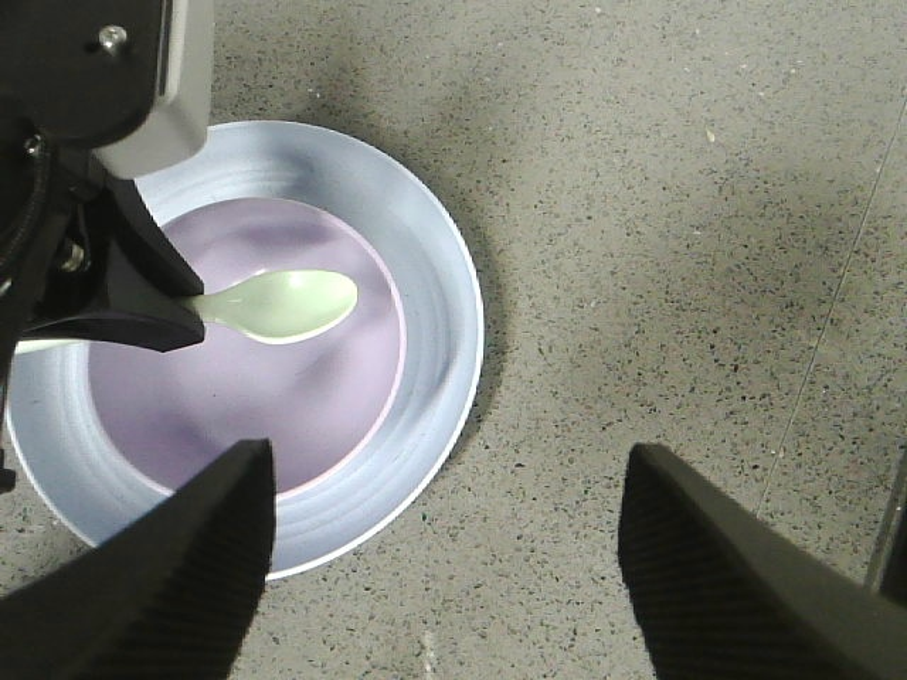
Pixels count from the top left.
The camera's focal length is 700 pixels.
(1) The spoon, length end to end? (Unit: mm) Digits only.
Solution: 62
(2) Give me the width of the spoon, please. (Unit: mm) Digits only.
Solution: 28
(3) Depth reading at the spoon? (Unit: mm) Digits only.
Solution: 277
